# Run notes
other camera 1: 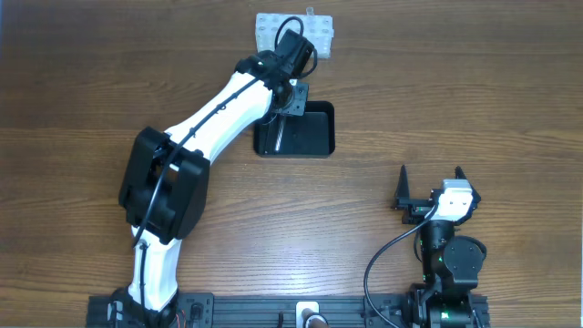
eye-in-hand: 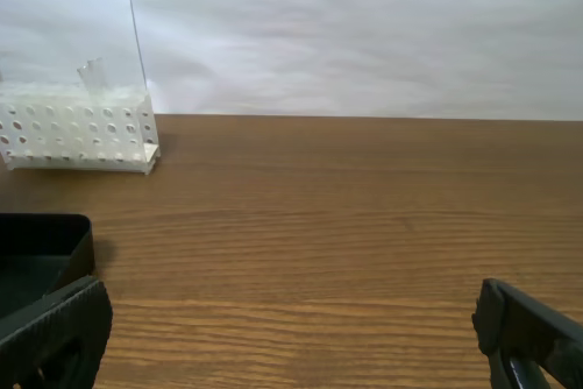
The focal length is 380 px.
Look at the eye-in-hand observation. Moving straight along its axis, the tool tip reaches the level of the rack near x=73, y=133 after 34 cm.
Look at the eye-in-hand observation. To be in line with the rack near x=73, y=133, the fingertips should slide 26 cm to the left.
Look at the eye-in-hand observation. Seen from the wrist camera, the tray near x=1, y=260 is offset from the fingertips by 26 cm to the left.
